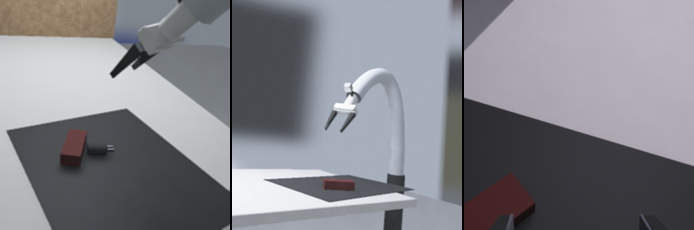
### Say the depth of the block at (486, 210).
(a) 0.226 meters (b) 0.716 meters (c) 0.332 meters (d) 0.488 meters
c

### Measure how far the block at (486, 210) and pixel (623, 200) are from each other.
(a) 0.096 meters (b) 0.258 meters (c) 0.158 meters (d) 0.059 meters
c

### please estimate depth for pixel (662, 7)
(a) 0.358 meters (b) 1.031 meters (c) 0.211 meters (d) 0.607 meters
d

### distance camera pixel (549, 212)
(a) 0.599 meters (b) 0.229 meters (c) 0.371 meters
c

### Let me know the depth of pixel (597, 41).
(a) 0.539 meters (b) 0.861 meters
a

### Which is farther from the spot the photo was taken from, pixel (584, 42) or pixel (625, 170)?
(a) pixel (625, 170) (b) pixel (584, 42)
b

